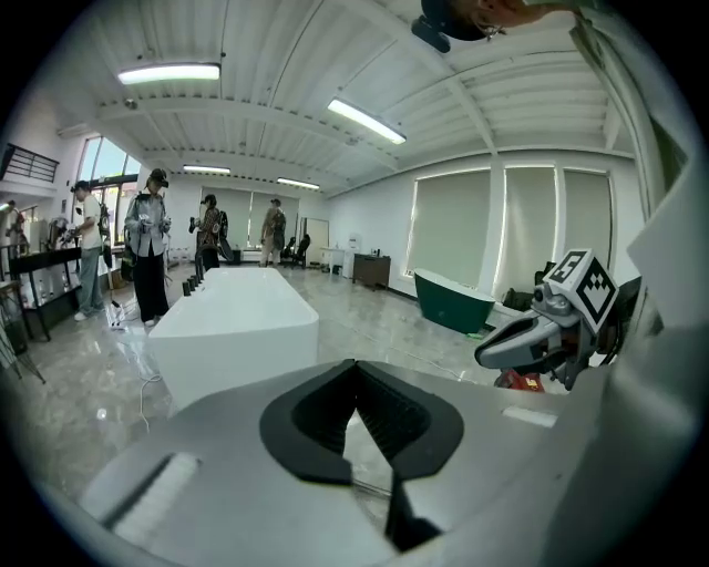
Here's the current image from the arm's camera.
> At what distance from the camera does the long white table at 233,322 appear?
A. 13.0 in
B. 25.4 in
B
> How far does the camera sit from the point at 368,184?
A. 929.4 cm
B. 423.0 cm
B
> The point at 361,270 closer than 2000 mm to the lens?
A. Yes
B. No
B
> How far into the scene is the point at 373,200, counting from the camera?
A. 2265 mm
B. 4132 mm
B
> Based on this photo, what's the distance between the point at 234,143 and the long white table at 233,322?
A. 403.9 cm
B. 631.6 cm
A
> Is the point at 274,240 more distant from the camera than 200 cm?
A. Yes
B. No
A
